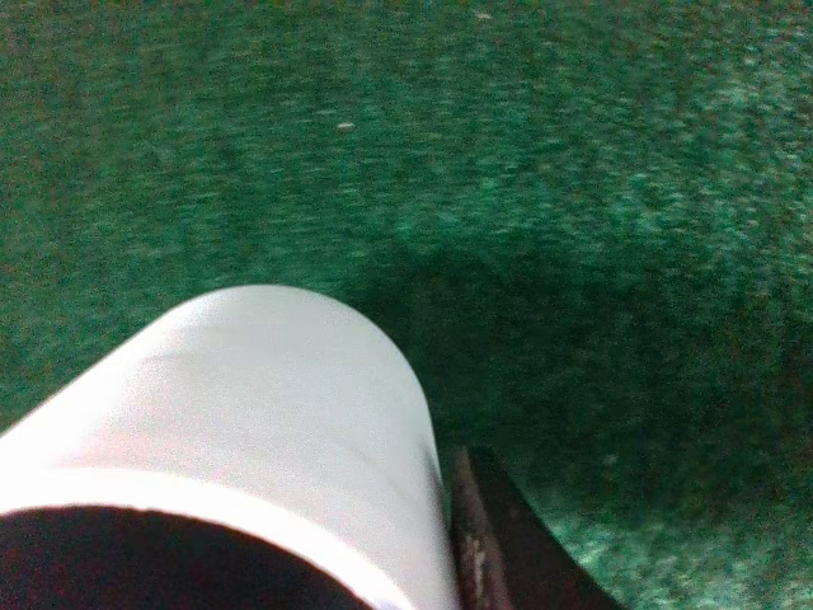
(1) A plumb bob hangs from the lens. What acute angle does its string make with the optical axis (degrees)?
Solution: 16°
